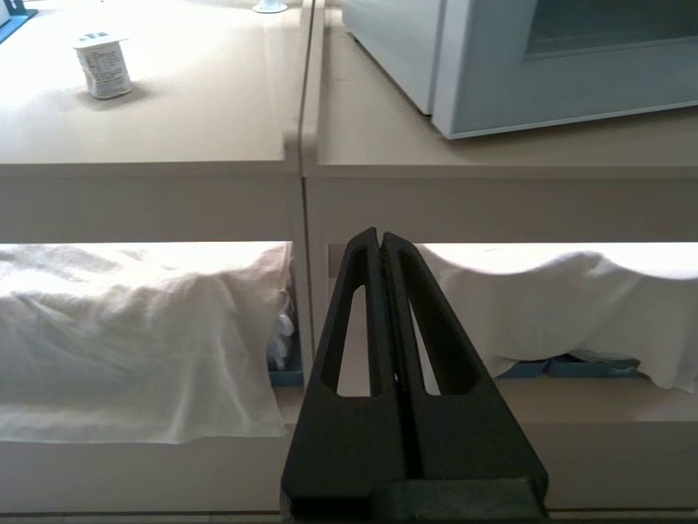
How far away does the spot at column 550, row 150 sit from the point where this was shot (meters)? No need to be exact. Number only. 0.48
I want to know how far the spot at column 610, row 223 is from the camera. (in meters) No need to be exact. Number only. 0.52
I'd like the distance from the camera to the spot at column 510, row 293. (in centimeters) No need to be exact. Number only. 74
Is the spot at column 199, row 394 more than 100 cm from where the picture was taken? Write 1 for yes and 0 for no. 0
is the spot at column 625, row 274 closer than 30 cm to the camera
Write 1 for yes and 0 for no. 0
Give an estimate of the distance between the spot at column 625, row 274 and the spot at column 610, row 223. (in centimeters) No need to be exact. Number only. 25
